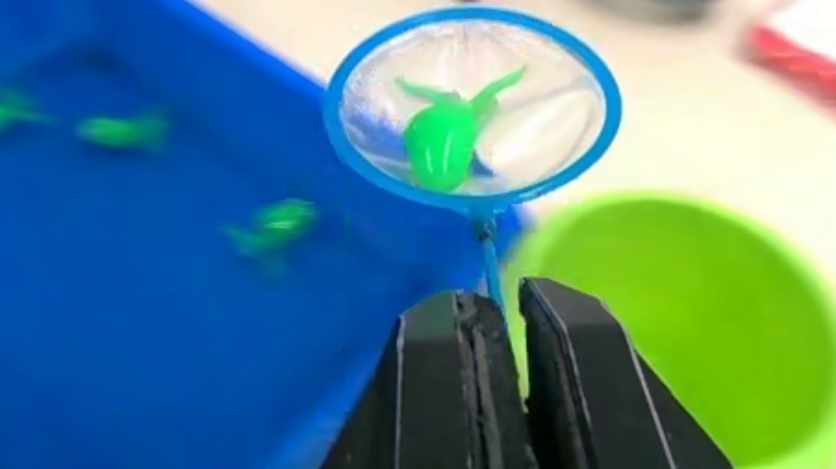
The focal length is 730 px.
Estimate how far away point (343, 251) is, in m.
0.32
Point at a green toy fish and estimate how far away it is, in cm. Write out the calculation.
Location: (143, 132)
Edge pixels: (80, 125), (165, 132)
Apparent span = √((165 - 80)² + (132 - 125)²) = 85 px
Real span ≈ 4.2 cm
Distance = focal length · real span / apparent span = 730 · 4.2 / 85 = 36.1 cm
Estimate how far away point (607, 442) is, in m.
0.06
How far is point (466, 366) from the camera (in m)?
0.07
